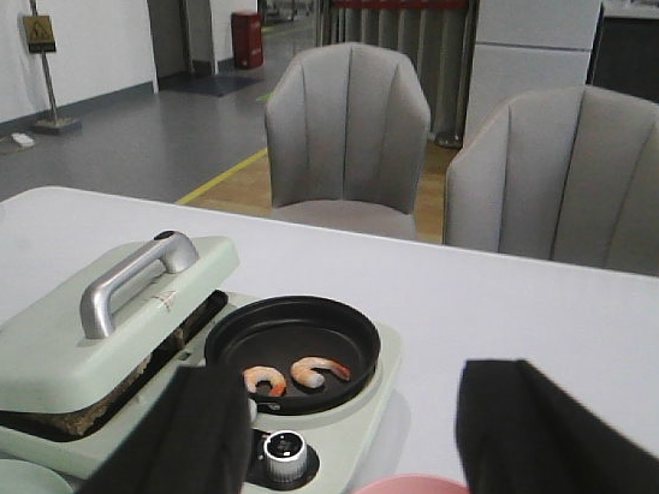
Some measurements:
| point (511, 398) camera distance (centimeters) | 9.6 |
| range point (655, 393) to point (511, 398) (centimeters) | 61.5 |
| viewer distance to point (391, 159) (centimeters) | 174.9 |
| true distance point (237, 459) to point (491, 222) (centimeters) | 125.5 |
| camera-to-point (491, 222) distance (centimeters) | 129.3 |
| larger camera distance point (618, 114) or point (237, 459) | point (618, 114) |
